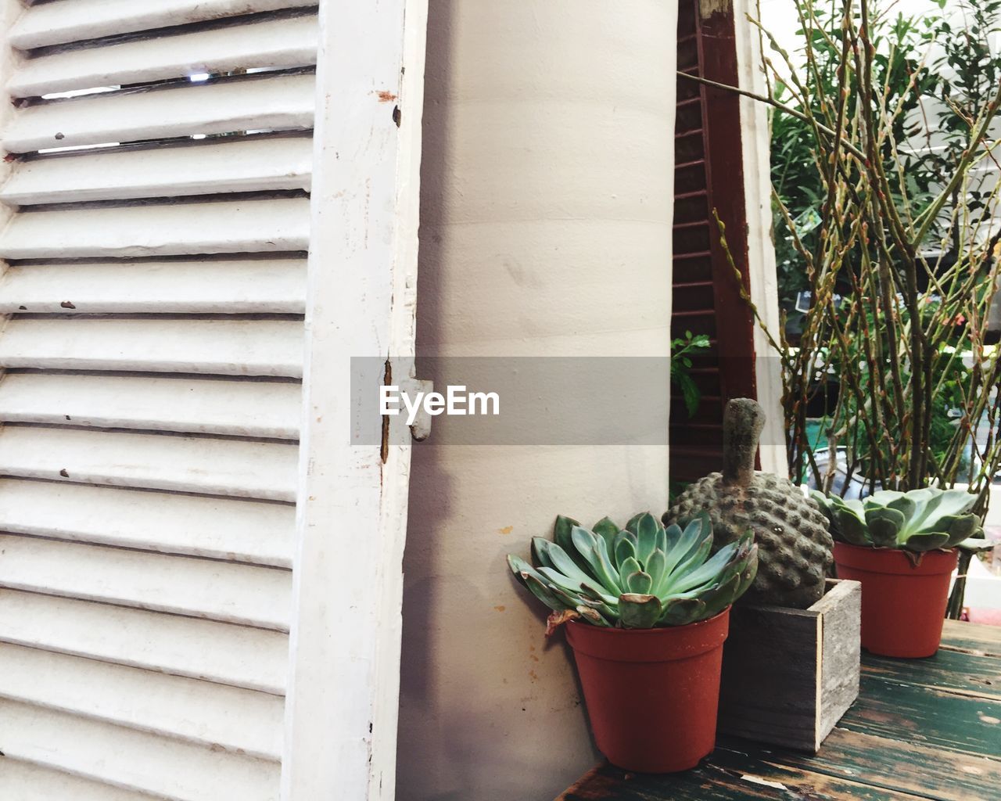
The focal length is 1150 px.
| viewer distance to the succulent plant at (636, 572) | 0.822 metres |
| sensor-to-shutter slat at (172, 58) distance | 0.838 metres |
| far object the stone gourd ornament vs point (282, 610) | the stone gourd ornament |
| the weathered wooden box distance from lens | 0.876 metres |
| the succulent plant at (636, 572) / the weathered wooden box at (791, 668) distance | 0.158 metres |
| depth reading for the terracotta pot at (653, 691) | 0.828 metres |
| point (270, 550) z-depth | 0.786 metres |
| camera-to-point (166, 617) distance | 0.813 metres |
